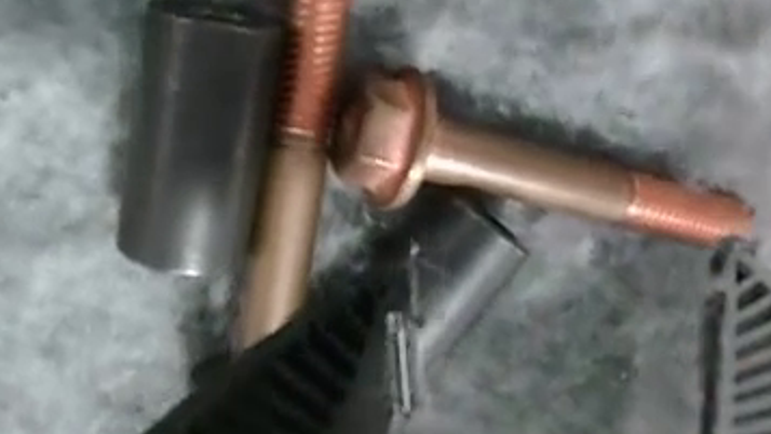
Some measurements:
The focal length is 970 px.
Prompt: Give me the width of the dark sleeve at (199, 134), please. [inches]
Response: 0.7 in

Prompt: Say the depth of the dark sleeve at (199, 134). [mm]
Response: 126 mm

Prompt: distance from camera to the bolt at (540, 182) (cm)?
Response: 14.8 cm

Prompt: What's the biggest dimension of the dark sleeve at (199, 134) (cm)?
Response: 3.6 cm

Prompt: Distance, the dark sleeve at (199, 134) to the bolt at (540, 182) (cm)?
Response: 5.2 cm

